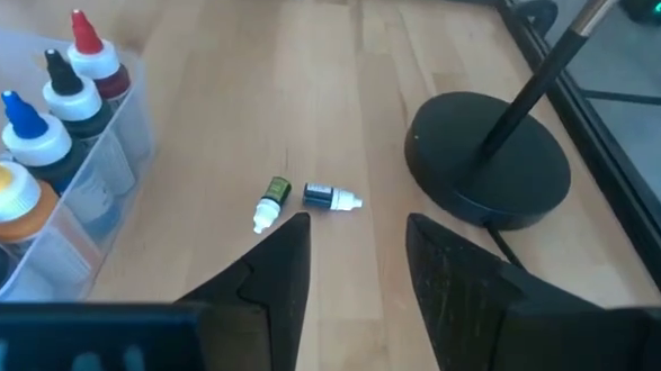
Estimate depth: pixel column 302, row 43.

Around 44.3 cm.

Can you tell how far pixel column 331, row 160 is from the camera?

Pixel column 331, row 160 sits about 34.0 cm away.

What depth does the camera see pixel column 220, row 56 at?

Somewhere near 40.5 cm.

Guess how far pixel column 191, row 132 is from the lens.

Roughly 33.4 cm from the viewpoint.

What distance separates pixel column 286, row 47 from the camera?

It's 43.2 cm away.

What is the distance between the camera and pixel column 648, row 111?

Looks like 221.3 cm.

